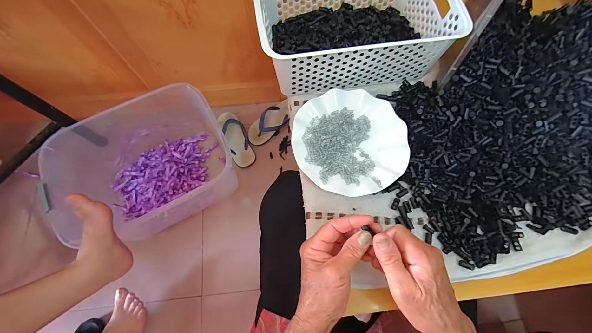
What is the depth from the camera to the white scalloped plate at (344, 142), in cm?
41.8
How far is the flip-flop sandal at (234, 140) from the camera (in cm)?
95.6
